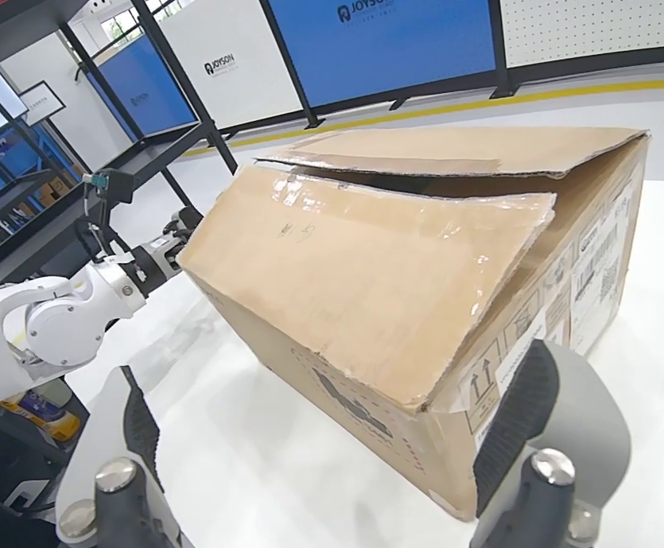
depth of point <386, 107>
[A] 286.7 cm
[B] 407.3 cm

[A] 286.7 cm

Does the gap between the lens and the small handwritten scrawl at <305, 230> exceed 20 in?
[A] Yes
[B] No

[B] No

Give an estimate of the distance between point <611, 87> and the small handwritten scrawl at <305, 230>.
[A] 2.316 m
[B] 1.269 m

[A] 2.316 m

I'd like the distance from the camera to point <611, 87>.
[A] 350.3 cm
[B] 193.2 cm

[B] 193.2 cm

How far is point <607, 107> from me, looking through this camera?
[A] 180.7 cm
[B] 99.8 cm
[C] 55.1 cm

[A] 180.7 cm

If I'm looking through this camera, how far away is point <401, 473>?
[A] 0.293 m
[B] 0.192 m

[A] 0.293 m

